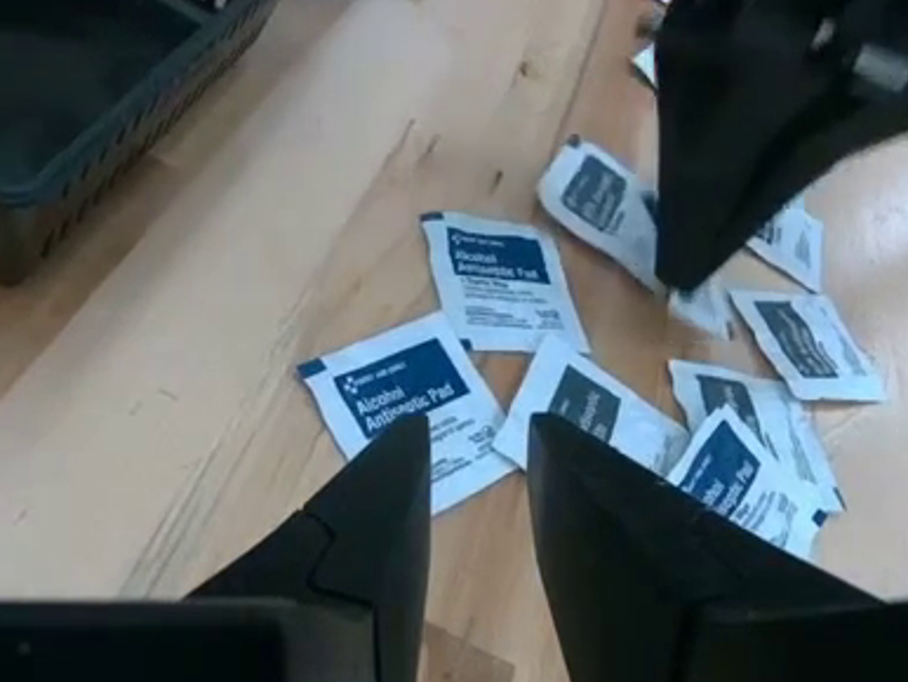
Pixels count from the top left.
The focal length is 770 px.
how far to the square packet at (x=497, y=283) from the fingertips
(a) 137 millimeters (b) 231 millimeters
a
